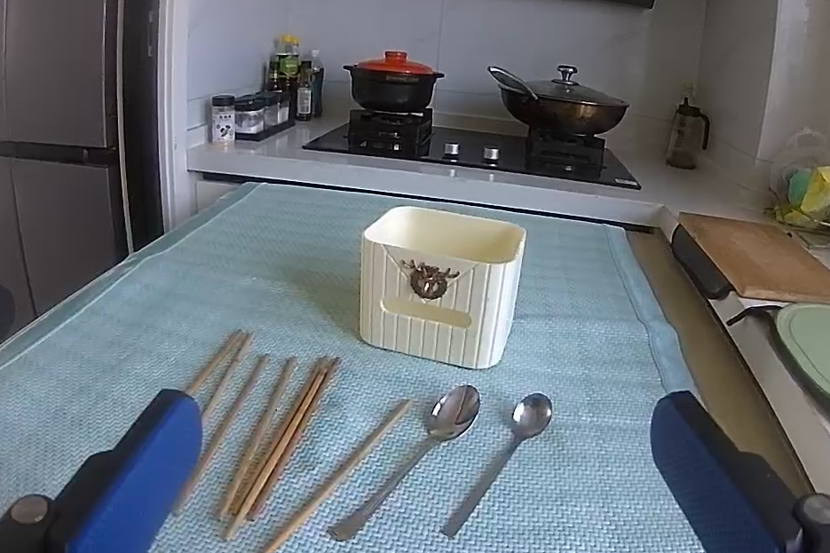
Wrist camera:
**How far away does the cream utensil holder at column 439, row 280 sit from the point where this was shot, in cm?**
The camera is 54 cm from the cream utensil holder at column 439, row 280.

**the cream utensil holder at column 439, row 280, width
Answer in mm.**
Approximately 160 mm.

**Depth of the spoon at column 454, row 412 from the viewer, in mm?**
Close to 468 mm.

